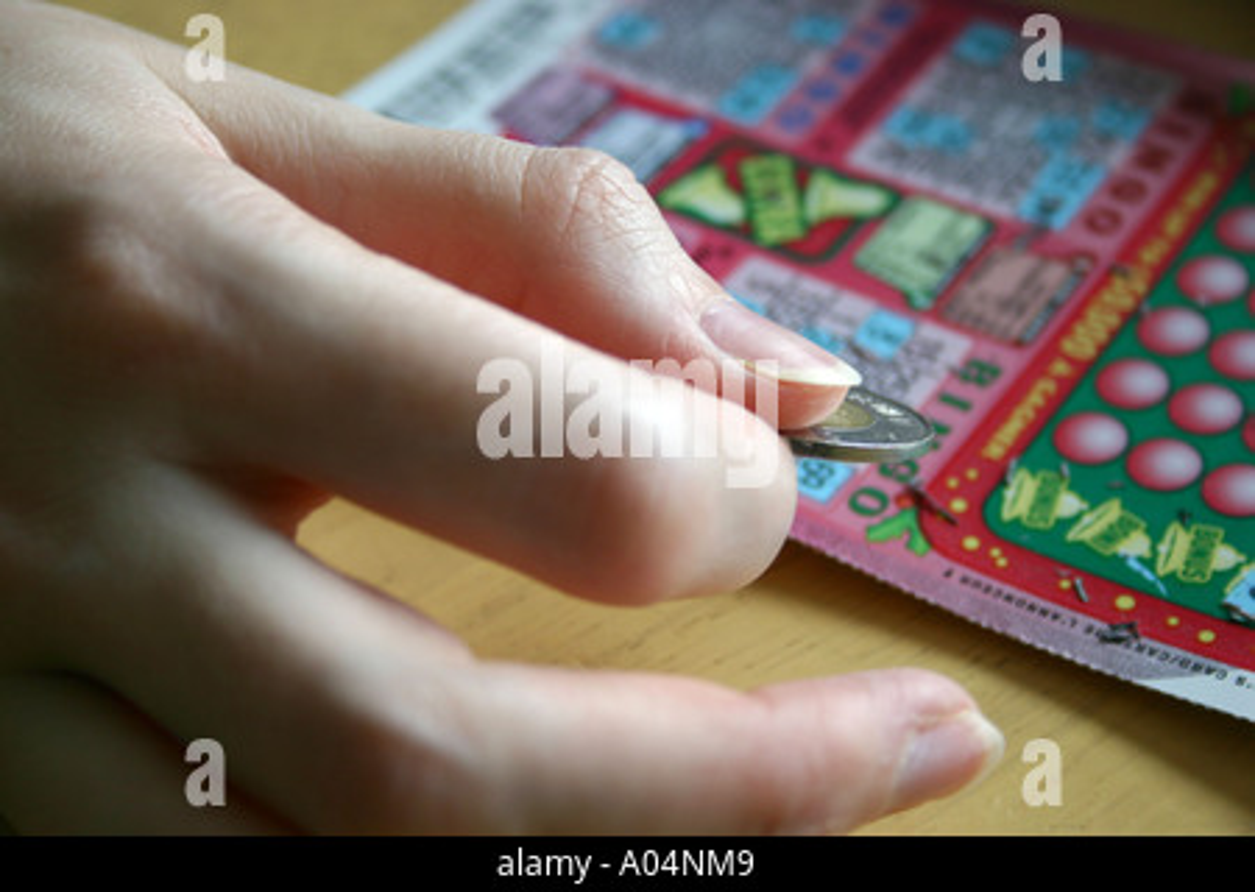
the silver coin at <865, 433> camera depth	9.0 inches
